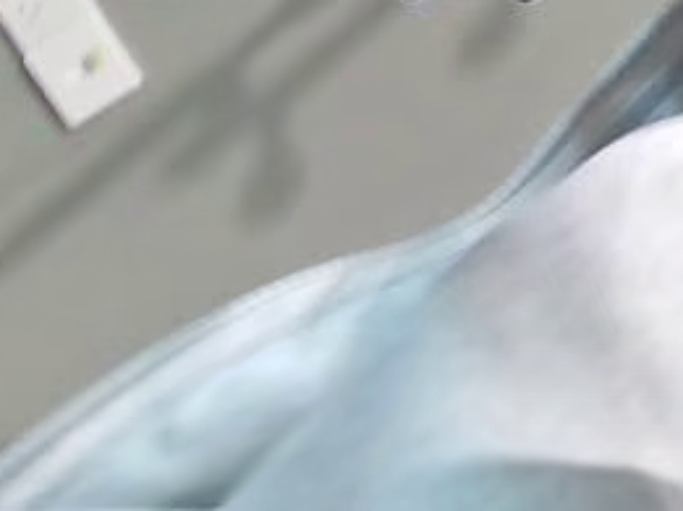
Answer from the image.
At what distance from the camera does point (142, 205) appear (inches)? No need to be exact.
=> 31 inches.
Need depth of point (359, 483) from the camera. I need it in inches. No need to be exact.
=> 5 inches.
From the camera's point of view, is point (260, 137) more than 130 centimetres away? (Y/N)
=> N.
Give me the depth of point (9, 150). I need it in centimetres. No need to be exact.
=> 80 centimetres.
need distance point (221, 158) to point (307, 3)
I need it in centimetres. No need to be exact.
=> 16 centimetres.
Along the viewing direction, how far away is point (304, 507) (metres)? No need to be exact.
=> 0.14 metres.
